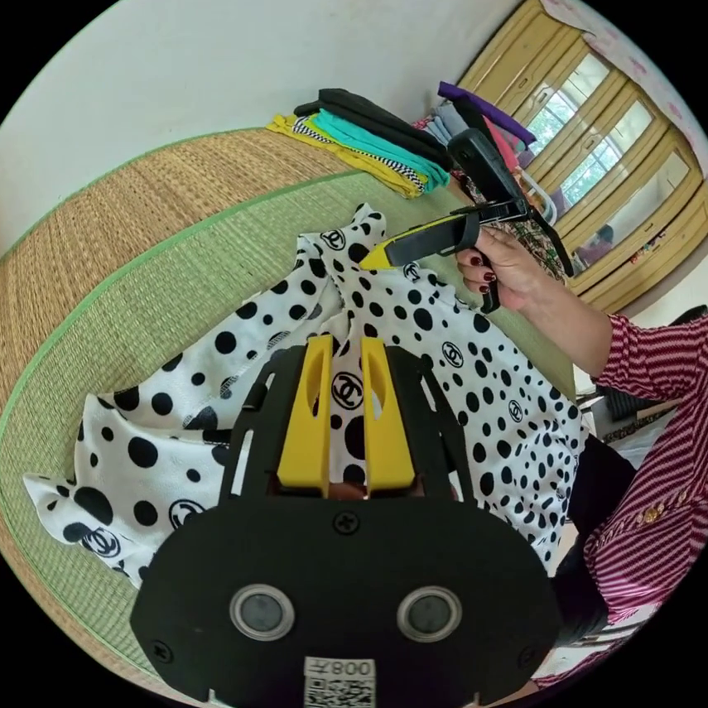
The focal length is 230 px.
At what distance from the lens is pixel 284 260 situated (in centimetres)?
24.6

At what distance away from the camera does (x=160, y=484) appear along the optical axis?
0.385 ft

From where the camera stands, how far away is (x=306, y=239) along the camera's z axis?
251mm

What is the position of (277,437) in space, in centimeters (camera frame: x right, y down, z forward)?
(-2.5, 2.8, 7.2)

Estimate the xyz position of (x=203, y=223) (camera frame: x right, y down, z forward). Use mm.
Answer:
(-184, -159, 220)

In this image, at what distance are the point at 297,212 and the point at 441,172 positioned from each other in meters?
0.328

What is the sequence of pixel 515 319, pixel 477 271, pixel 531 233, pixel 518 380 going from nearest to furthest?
pixel 477 271, pixel 518 380, pixel 515 319, pixel 531 233

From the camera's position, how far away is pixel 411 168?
383mm

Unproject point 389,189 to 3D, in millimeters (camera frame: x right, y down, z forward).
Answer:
(81, -360, 431)

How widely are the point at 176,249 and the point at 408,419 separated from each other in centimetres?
27.8

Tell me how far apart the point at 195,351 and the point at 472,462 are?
0.311m

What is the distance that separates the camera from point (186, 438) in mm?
140

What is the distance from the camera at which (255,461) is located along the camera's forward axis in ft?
0.212

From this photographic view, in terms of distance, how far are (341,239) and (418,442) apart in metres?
0.262

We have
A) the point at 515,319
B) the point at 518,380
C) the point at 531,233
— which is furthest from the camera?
the point at 531,233

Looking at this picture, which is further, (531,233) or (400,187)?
(531,233)

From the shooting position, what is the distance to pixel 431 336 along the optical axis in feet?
0.954

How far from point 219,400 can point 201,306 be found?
94mm

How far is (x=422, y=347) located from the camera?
27.8 centimetres

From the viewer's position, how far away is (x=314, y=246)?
249mm

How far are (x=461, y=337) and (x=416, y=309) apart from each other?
86 mm

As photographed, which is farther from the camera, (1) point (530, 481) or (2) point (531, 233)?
(2) point (531, 233)
